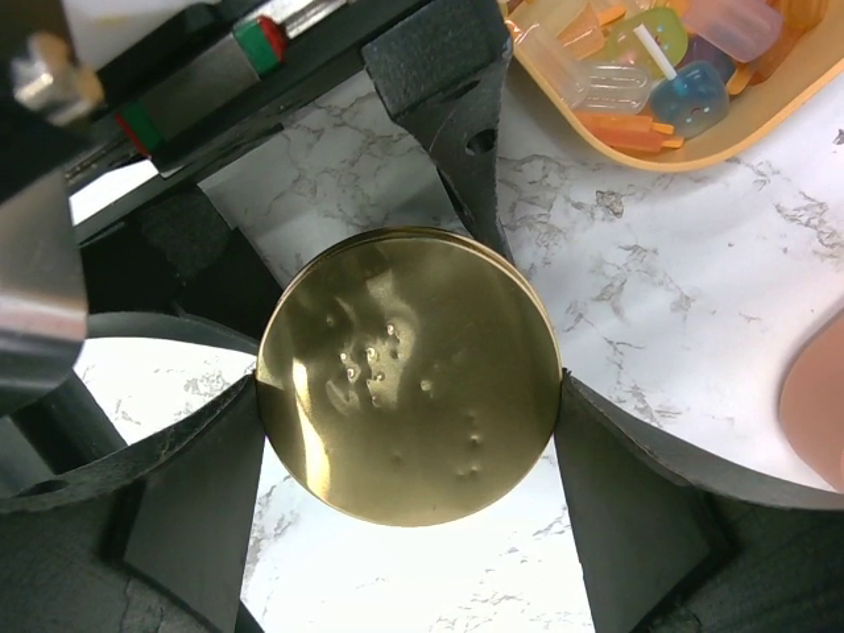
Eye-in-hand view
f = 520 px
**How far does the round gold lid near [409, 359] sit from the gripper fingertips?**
17 mm

